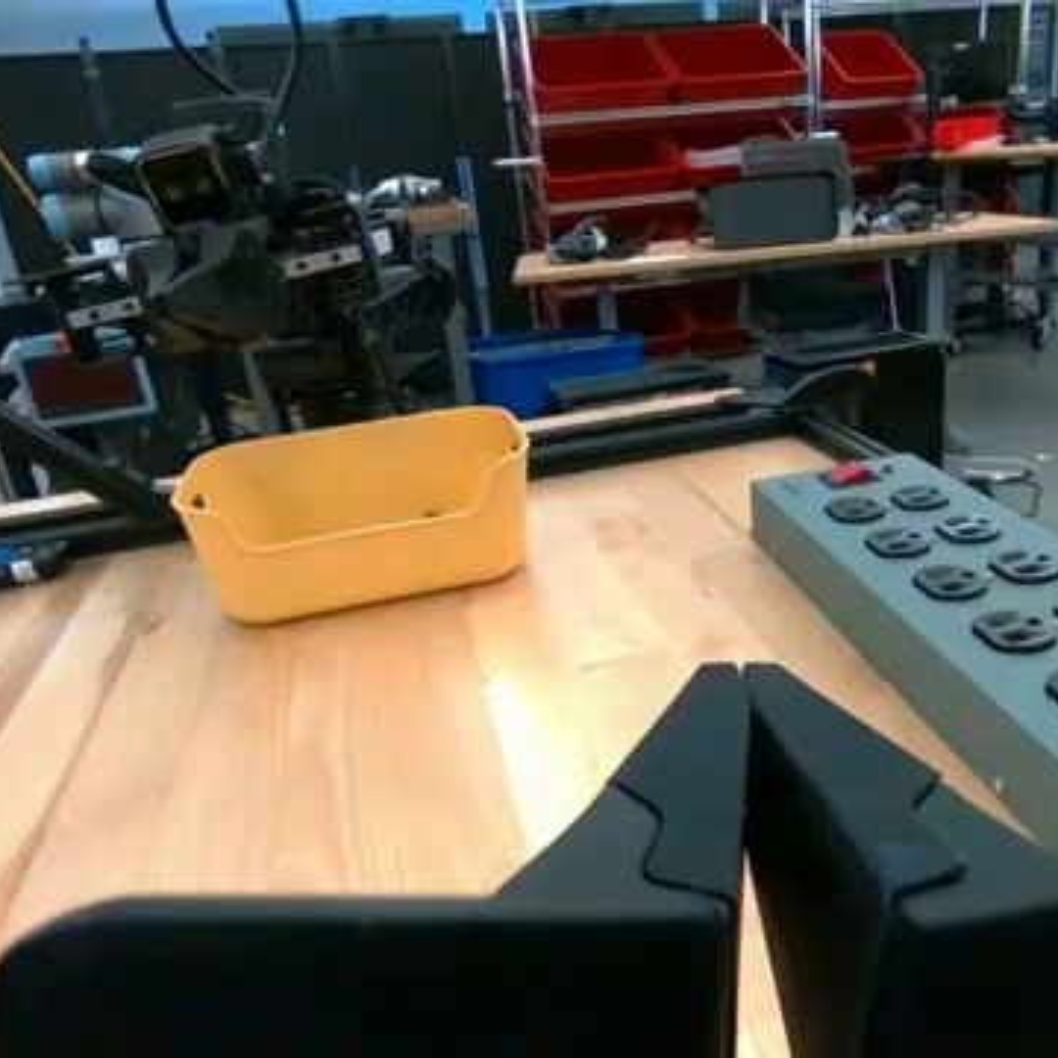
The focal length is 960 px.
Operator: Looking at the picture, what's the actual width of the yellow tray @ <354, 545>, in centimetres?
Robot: Around 18.2 centimetres
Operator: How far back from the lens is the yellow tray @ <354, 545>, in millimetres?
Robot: Around 525 millimetres
